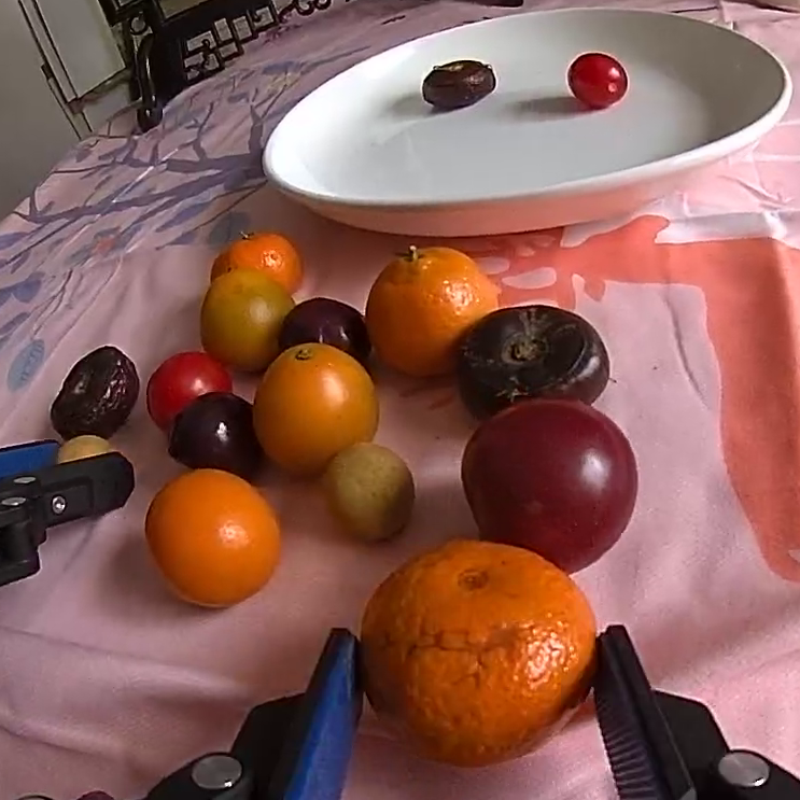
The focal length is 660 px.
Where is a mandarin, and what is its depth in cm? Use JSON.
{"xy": [477, 650], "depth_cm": 10.5}
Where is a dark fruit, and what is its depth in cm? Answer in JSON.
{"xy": [457, 85], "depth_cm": 31.3}
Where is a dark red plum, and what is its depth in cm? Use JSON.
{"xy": [550, 481], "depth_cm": 13.3}
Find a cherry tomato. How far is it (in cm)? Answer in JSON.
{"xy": [597, 80], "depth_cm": 27.9}
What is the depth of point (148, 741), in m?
0.133
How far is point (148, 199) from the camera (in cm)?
37.8
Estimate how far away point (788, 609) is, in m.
0.133
